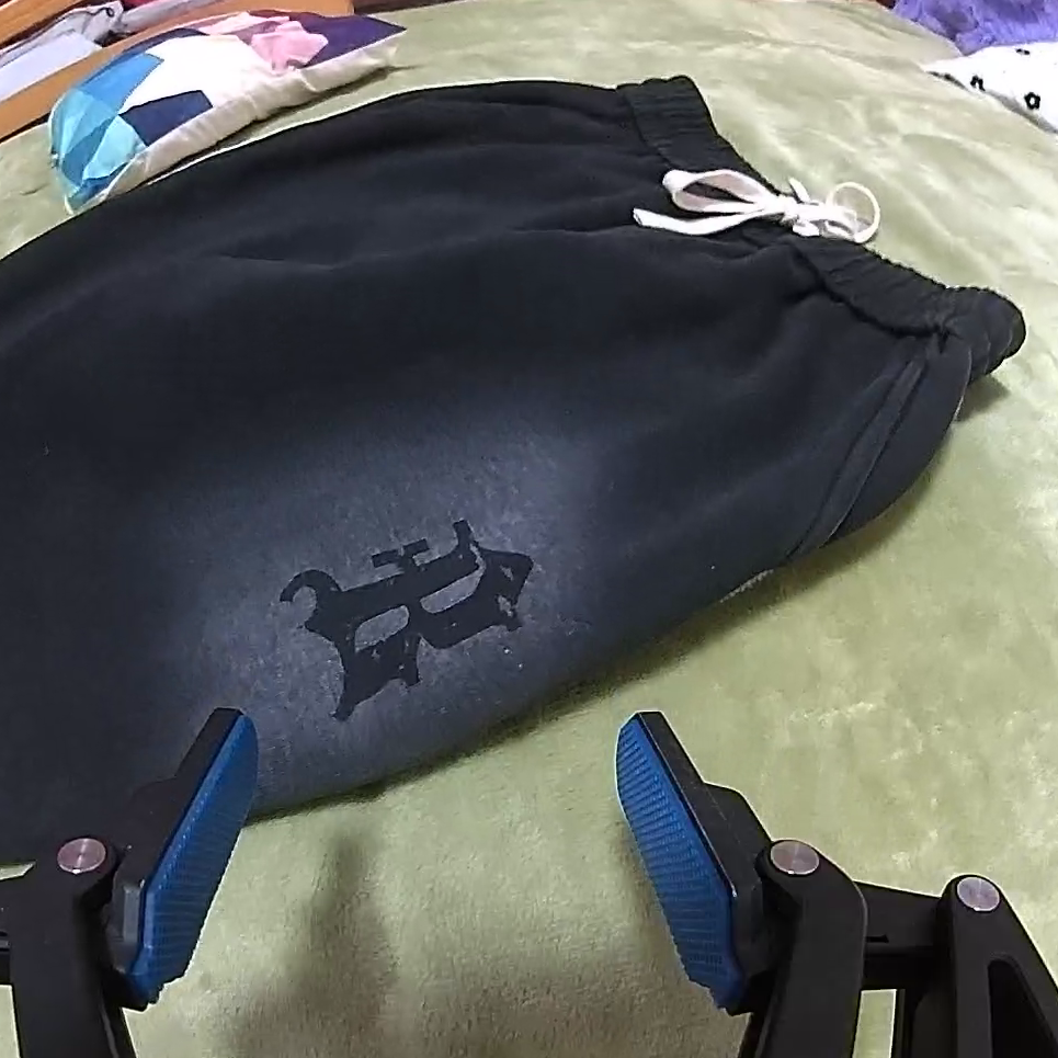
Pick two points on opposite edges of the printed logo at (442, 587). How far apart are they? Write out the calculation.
Actual size ≈ 6.0 cm
Opposite edges: (329, 642), (517, 552)
Size in pixels = √((517 - 329)² + (642 - 552)²) = 208 px
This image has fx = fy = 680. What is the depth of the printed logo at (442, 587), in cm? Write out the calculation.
Depth = focal length × actual size / size in pixels = 680 × 6.0 / 208 = 19.6 cm
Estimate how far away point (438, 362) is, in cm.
23.9
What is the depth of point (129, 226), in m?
0.396
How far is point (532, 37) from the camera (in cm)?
59.7
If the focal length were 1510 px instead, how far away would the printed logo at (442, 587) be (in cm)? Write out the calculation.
Depth = focal length × actual size / size in pixels = 1510 × 6.0 / 208 = 43.6 cm
